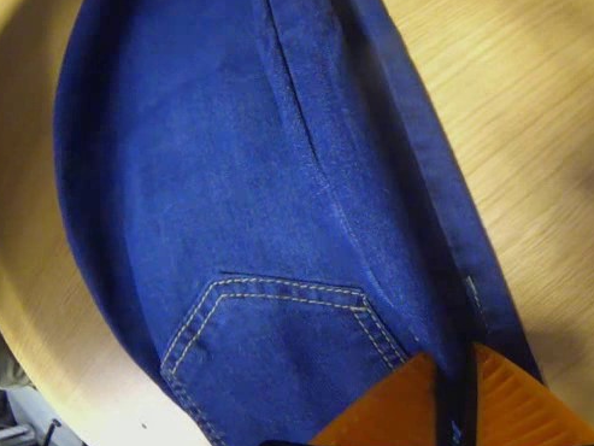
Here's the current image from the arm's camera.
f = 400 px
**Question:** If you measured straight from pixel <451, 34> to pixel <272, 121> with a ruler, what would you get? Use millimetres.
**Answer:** They're about 95 millimetres apart.

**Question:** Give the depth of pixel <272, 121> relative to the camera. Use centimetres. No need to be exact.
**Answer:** Pixel <272, 121> sits about 18 centimetres away.

